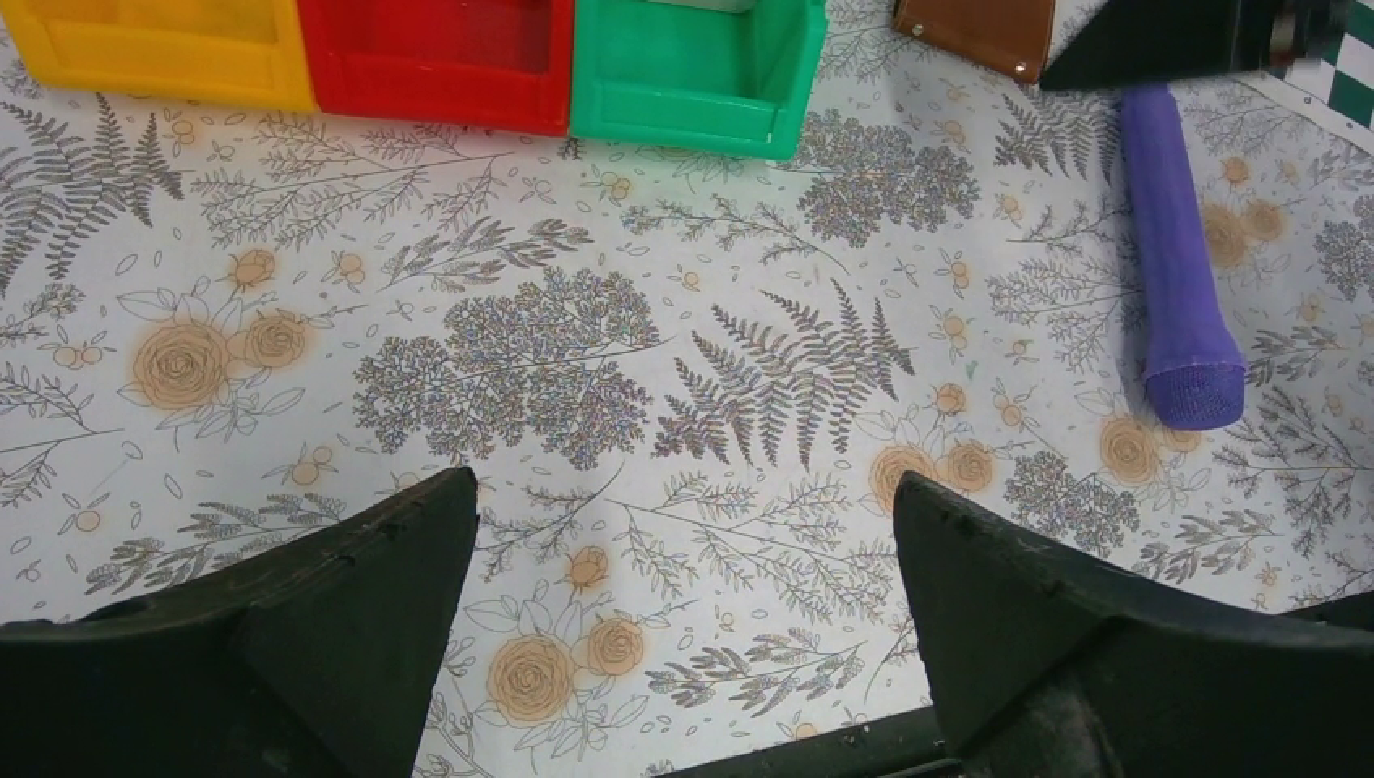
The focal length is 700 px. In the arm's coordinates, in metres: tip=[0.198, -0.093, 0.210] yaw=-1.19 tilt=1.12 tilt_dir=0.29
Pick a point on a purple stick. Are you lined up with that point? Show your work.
Purple stick: at (1194, 363)
Spot straight below the gripper: (609, 531)
Offset right in the picture: about 0.314 m
Offset up in the picture: about 0.090 m
Picture right, in the arm's axes = (cos(yaw), sin(yaw)) = (cos(-1.19), sin(-1.19)) = (0.372, -0.928)
Picture up, in the arm's axes = (-sin(yaw), cos(yaw)) = (0.928, 0.372)
Move = offset right * picture right + offset up * picture up = 0.314 * (0.372, -0.928) + 0.090 * (0.928, 0.372) = (0.200, -0.258) m
Target = tip + move = (0.198, -0.093) + (0.200, -0.258) = (0.398, -0.351) m
Length of the move = sqrt(0.200^2 + (-0.258)^2) = 0.326 m
Lined up (within 0.02 m)? 0.326 >= 0.02, so no
